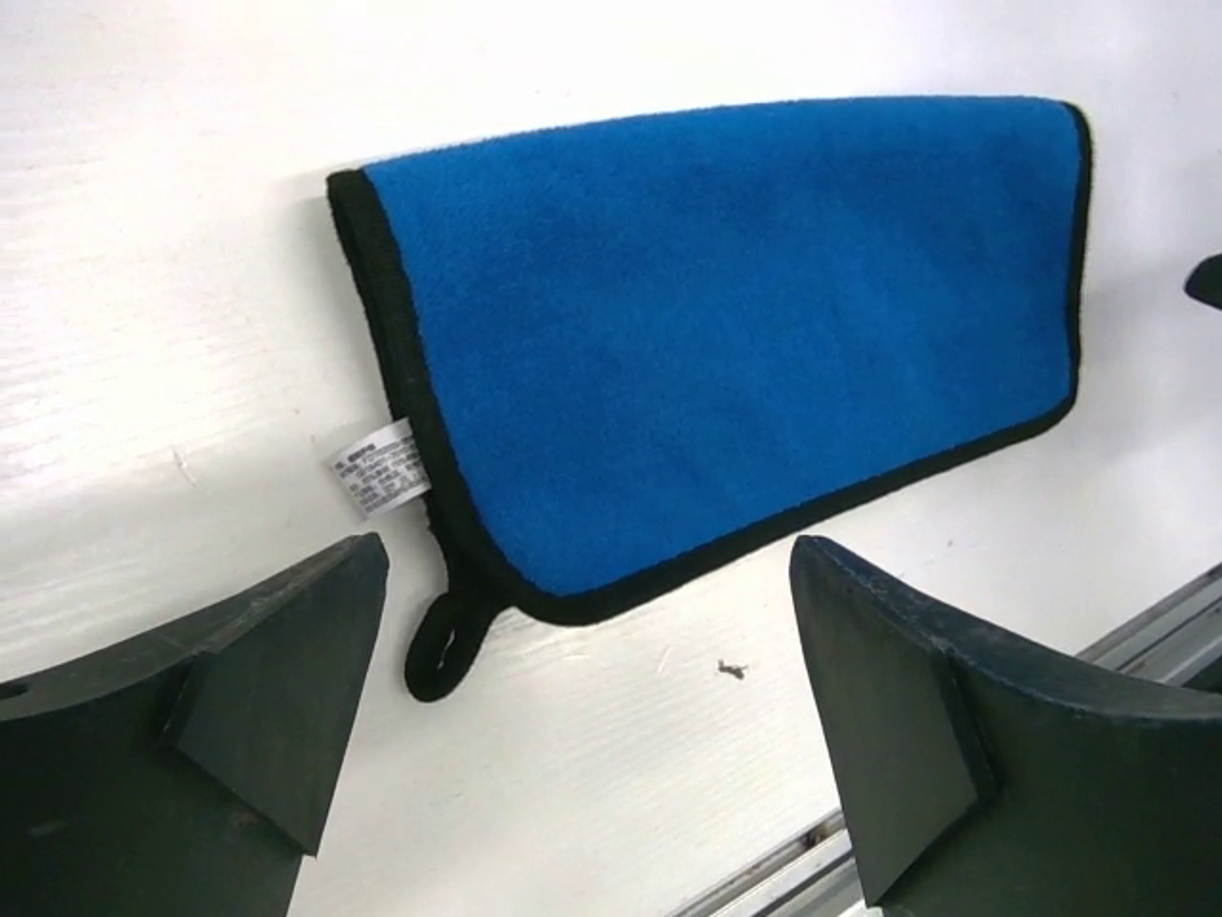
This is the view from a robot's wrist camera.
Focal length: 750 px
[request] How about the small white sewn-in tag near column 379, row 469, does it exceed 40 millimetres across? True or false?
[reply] False
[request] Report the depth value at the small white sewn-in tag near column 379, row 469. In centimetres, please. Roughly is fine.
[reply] 21 centimetres, roughly.
